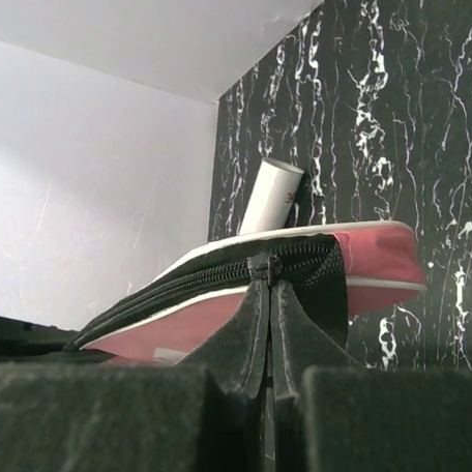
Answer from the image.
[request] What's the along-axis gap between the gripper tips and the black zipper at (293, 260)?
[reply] I'd say 0.9 cm.
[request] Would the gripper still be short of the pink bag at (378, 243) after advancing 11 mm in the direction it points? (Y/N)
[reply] Y
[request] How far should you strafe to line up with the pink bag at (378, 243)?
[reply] Close to 3.9 cm to the right.
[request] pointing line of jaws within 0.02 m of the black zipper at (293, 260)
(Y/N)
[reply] Y
